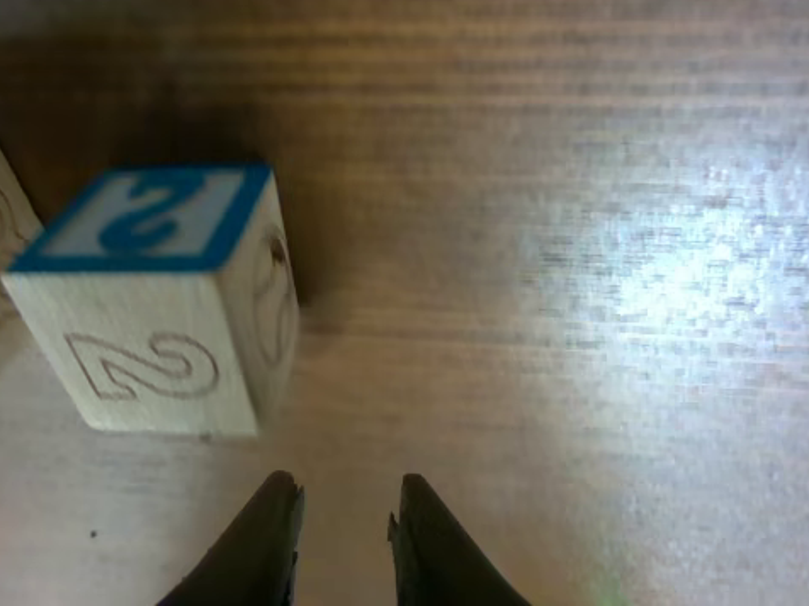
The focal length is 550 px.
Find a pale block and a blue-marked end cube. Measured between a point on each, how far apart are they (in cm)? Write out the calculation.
Pale block: at (150, 284), depth: about 6.5 cm
Blue-marked end cube: at (157, 218), depth: about 7.5 cm
Offset in the image plane: about 1.0 cm
Depth offset = 7.5 - 6.5 = 1.0 cm
Distance = sqrt(offset in the image plane^2 + depth offset^2) = sqrt(1.0^2 + 1.0^2) = 1.4 cm
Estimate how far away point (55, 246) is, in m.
0.071
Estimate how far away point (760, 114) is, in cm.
7.4
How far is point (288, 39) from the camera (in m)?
0.075
